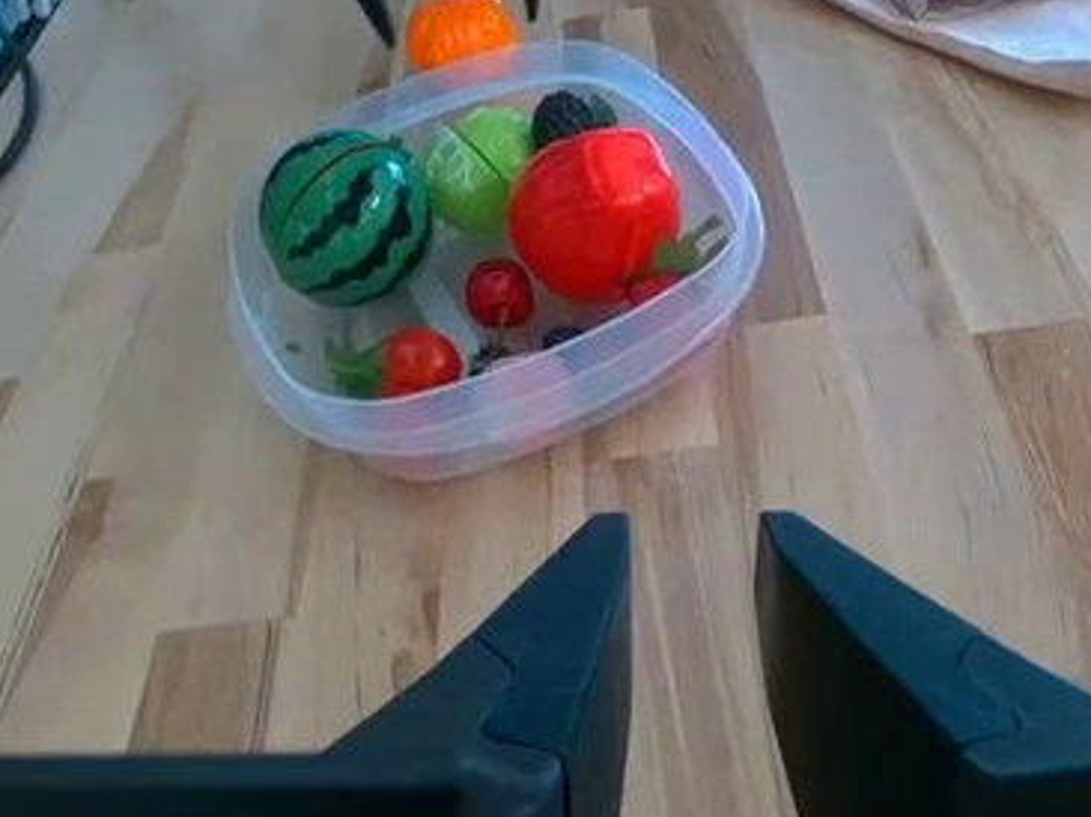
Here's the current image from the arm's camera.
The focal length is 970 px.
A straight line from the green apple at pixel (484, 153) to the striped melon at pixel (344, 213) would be 0.05 m long.
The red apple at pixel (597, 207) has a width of 0.06 m.
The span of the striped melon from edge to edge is 0.06 m.
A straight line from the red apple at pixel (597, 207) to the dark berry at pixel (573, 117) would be 0.05 m long.
